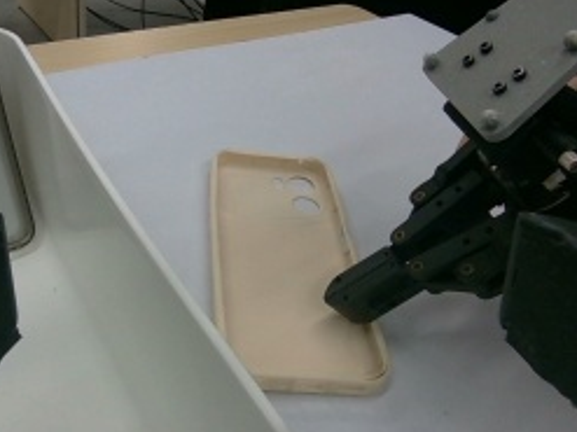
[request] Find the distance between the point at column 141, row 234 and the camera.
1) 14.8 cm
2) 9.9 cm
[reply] 1
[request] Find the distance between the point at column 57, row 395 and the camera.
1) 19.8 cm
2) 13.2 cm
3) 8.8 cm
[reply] 1
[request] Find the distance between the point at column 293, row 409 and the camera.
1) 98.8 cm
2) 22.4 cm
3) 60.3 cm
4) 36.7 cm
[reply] 2
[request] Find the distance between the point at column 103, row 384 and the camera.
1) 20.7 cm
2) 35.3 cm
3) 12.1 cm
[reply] 1
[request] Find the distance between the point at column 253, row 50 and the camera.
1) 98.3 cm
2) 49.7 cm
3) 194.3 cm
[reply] 2
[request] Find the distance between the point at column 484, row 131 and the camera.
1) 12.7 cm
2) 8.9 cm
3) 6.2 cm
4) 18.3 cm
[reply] 4
